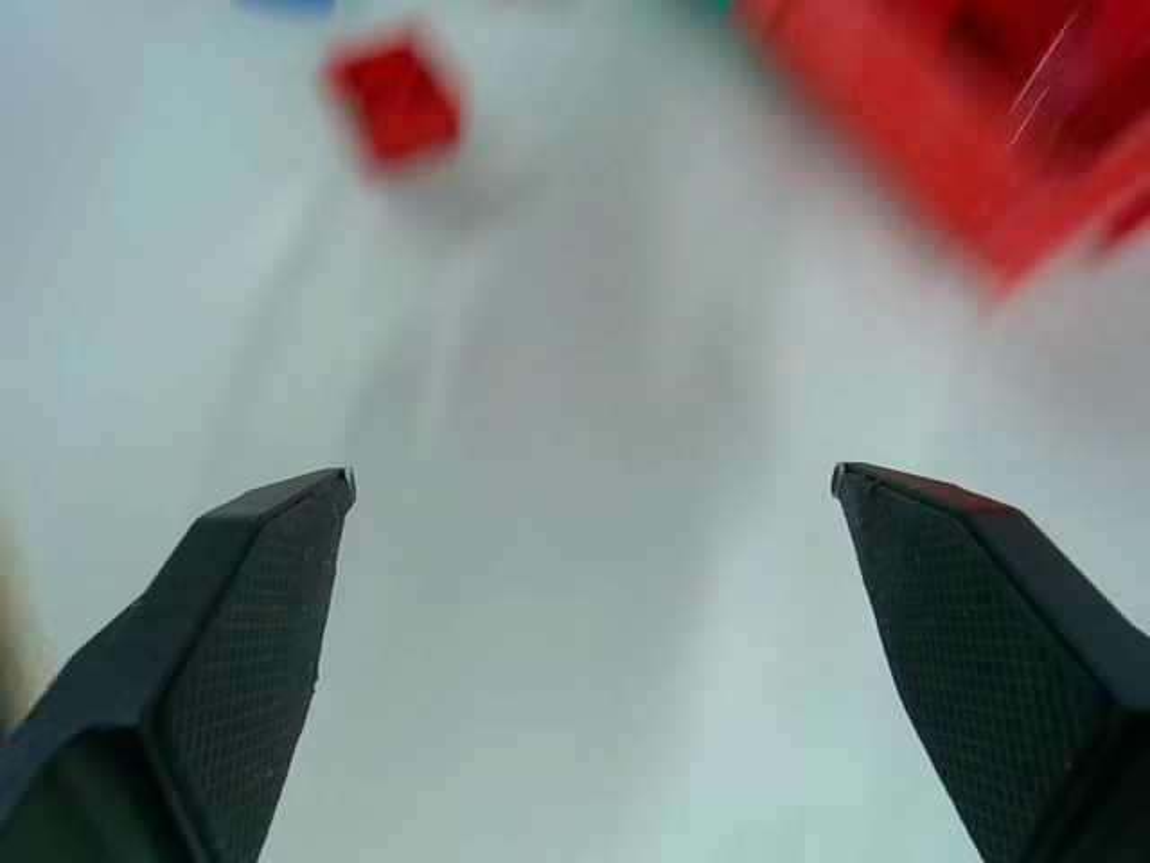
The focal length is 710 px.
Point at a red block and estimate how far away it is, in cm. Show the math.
Position in the image: (401, 103)
Opposite edges: (371, 46), (425, 155)
Apparent size = sqrt((425 - 371)^2 + (155 - 46)^2) = 122 px
Real size: about 3.4 cm
Distance from the camera = focal length * real size / apparent size = 710 * 3.4 / 122 = 19.8 cm
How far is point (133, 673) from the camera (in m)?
0.06
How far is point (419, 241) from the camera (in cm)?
20.6
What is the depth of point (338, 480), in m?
0.10
